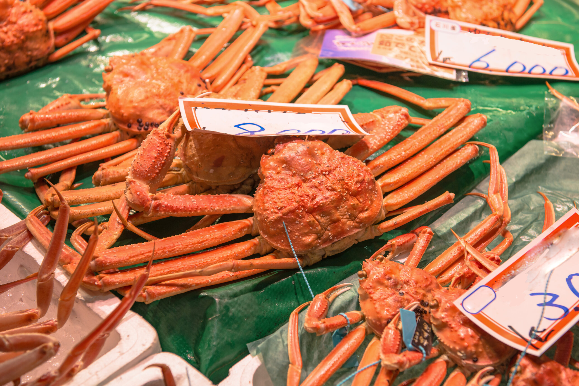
Operator: Figure out the length of the white price card at pixel column 266, row 118.
Options: 0.366 metres | 0.199 metres
Robot: 0.199 metres
